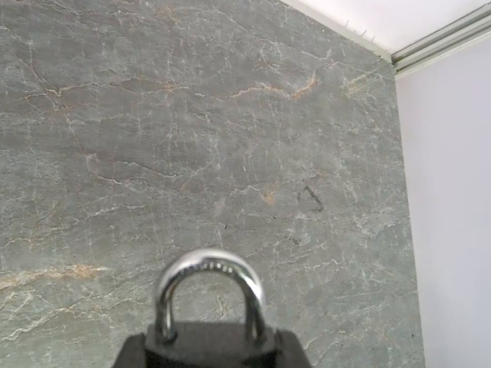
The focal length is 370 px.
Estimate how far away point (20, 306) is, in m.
0.305
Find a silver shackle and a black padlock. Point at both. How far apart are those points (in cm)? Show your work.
Silver shackle: at (216, 260), depth ≈ 8.3 cm
Black padlock: at (212, 361), depth ≈ 7.8 cm
Difference in the image plane ≈ 1.9 cm
Depth difference = 8.3 - 7.8 = 0.5 cm
Total distance = sqrt(difference in the image plane^2 + depth difference^2) = sqrt(1.9^2 + 0.5^2) = 2.0 cm
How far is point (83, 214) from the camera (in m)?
0.348
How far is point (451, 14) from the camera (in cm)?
64.5
